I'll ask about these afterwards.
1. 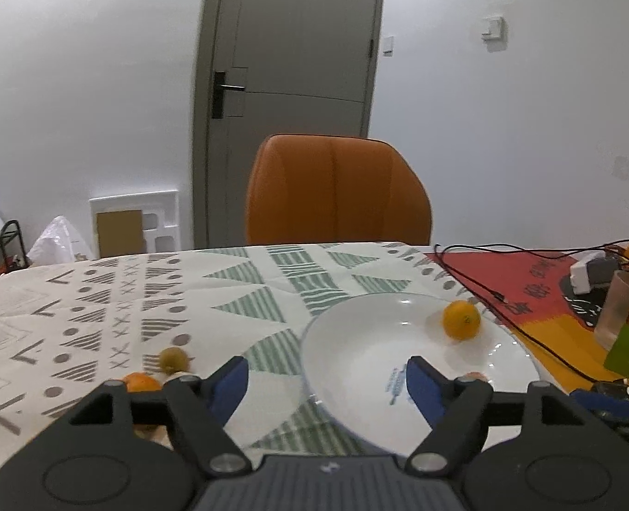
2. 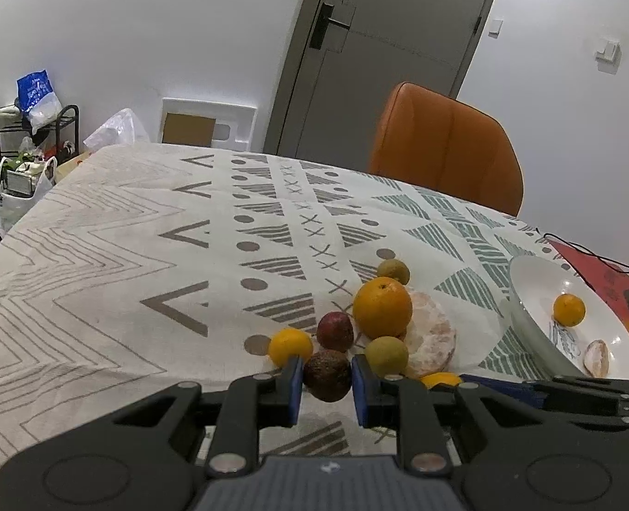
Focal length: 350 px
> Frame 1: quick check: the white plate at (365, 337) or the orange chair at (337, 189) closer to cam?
white plate
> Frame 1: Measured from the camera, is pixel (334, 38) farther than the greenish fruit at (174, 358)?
Yes.
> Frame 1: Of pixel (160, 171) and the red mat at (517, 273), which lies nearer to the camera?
red mat at (517, 273)
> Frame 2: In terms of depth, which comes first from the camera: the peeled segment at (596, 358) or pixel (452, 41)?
peeled segment at (596, 358)
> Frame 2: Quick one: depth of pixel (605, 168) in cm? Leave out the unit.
77
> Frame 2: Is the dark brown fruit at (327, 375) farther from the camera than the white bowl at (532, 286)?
No.
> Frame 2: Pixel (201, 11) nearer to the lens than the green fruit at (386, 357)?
No.
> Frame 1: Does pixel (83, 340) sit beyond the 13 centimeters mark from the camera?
Yes.
